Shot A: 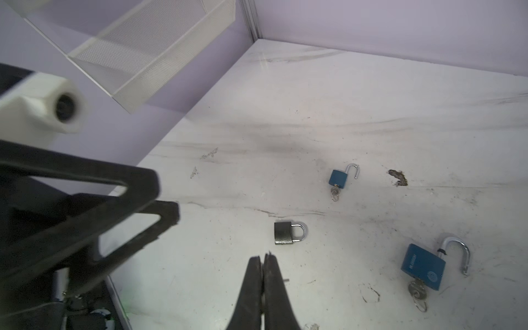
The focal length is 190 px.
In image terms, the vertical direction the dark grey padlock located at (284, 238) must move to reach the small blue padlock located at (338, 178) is up.
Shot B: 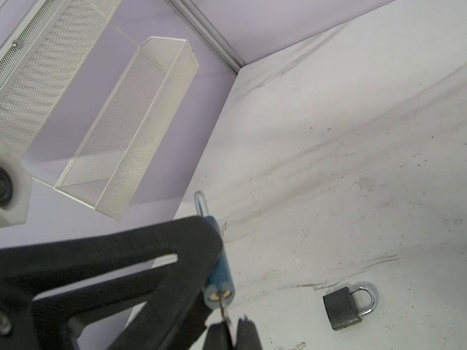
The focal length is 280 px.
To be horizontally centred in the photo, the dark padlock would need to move left.
